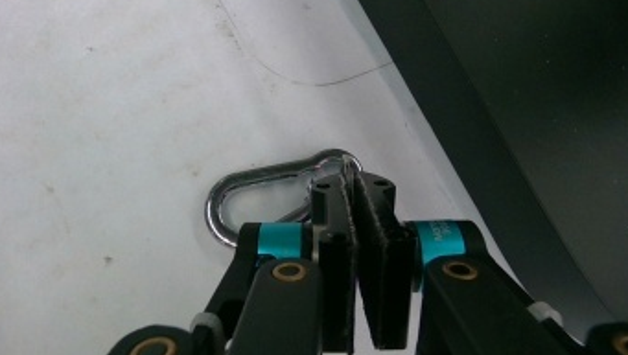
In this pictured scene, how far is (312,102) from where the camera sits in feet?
0.431

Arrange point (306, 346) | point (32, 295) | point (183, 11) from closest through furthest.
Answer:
point (306, 346) < point (32, 295) < point (183, 11)

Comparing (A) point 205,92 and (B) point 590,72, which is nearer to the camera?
(A) point 205,92

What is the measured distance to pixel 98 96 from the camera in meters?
0.121

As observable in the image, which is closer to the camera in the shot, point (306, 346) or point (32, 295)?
point (306, 346)

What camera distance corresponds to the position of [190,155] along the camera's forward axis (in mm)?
123

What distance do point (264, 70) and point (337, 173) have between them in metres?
0.042

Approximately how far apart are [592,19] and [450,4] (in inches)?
2.21

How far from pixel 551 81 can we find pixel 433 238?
101mm

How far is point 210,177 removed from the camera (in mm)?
123

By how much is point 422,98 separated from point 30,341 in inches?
5.38

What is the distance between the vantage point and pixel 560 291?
0.376 feet

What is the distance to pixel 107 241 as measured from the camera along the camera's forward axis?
0.115m

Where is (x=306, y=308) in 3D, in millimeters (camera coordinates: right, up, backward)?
(-1, -20, -60)

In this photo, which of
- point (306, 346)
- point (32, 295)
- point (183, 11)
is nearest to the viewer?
point (306, 346)

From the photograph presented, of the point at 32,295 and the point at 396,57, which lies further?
the point at 396,57

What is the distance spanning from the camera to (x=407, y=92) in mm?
137

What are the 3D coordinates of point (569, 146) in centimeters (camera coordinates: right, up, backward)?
(9.0, 1.1, -14.2)

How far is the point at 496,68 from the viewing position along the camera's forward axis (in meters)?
0.143

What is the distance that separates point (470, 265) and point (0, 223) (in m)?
0.124

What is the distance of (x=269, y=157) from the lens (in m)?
0.126

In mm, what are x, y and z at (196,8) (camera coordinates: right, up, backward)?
(-38, 55, -131)

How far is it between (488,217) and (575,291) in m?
0.031
